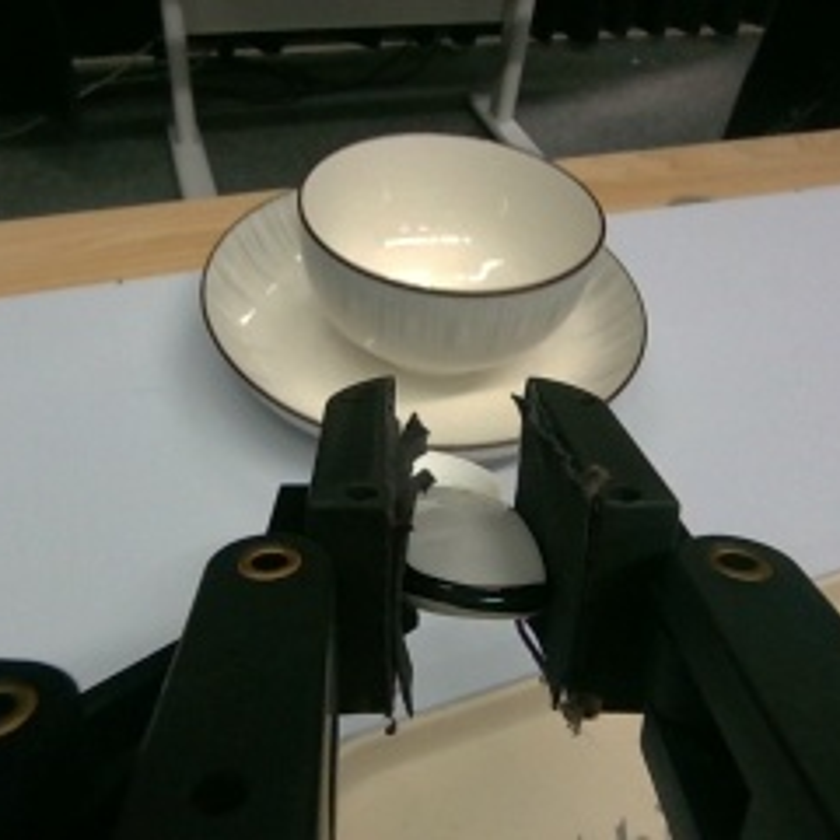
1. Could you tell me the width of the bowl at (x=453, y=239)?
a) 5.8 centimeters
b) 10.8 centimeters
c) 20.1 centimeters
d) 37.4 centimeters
b)
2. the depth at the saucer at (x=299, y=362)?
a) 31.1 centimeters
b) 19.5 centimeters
a)
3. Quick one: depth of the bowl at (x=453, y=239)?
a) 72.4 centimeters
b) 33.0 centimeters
b)
